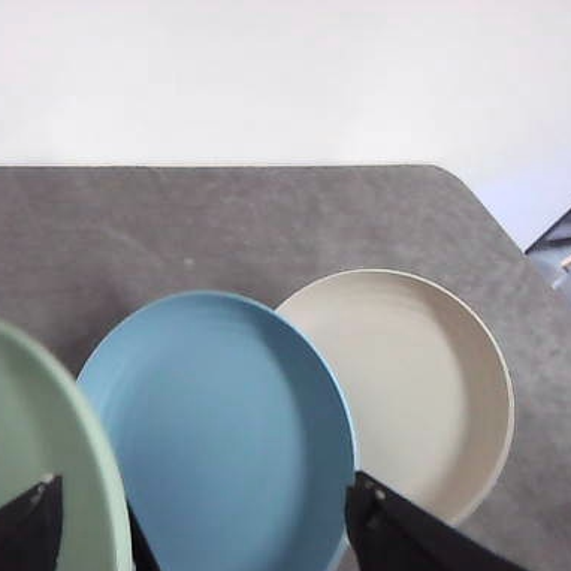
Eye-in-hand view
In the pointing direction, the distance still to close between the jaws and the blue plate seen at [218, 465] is 246 mm.
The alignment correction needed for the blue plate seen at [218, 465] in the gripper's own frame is 7 mm to the right and 132 mm down.
